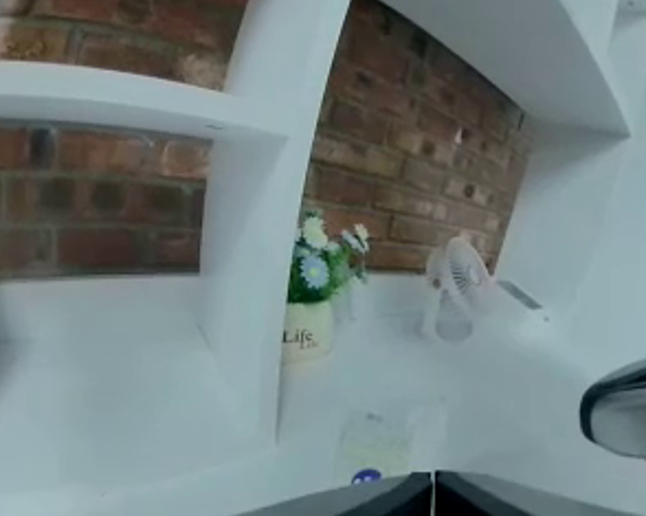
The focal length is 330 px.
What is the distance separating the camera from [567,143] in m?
0.636

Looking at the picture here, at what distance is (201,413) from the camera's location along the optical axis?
299 millimetres

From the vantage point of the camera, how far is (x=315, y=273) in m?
0.364

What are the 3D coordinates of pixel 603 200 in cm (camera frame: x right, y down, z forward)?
(58.9, -15.2, 55.3)

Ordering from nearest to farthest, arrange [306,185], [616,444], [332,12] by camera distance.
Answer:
[616,444] → [332,12] → [306,185]

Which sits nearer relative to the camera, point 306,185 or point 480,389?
point 480,389

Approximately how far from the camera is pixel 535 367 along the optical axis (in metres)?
0.477

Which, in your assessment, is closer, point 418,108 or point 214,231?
point 214,231

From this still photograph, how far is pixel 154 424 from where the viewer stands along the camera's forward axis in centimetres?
27.3

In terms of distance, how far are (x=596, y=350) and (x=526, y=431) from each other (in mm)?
414

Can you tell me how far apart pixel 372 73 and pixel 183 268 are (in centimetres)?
43.0

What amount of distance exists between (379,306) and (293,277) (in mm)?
261

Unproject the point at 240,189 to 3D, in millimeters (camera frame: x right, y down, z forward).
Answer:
(-69, -56, 290)

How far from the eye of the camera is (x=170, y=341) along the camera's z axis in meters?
0.404

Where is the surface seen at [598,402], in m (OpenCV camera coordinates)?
(0.099, 0.053, 0.085)

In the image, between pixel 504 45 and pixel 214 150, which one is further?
pixel 504 45

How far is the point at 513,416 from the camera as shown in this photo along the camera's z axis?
0.336 m

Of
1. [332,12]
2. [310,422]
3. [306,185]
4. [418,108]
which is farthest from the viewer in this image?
[418,108]

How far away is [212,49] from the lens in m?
0.432

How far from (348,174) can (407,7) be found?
0.282 metres

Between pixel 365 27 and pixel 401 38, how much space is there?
75 mm

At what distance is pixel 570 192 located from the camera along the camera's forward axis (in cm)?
62.5

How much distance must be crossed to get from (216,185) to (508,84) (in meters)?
0.583
